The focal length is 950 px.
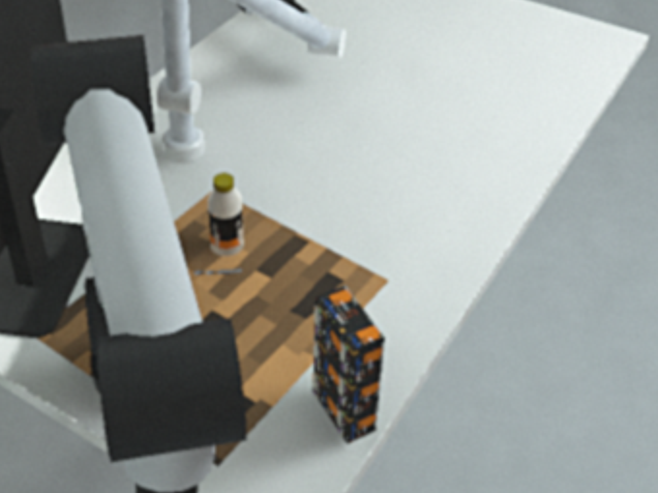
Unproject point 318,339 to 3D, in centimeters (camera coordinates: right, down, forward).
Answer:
(-1.4, 10.9, 115.1)

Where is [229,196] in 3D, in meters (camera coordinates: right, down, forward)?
(-0.141, -0.072, 1.334)

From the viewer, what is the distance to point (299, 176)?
60.44 inches

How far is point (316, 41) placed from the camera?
1617 mm

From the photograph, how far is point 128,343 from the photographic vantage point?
2.342ft

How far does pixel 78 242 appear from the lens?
55.06 inches

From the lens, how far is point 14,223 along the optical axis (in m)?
1.249

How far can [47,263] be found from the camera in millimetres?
1366

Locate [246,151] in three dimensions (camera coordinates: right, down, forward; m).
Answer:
(-0.138, -0.159, 1.577)

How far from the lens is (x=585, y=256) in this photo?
261.7 centimetres

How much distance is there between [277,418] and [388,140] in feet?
1.923

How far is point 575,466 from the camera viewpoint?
2156 mm

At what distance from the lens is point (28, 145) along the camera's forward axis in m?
1.306
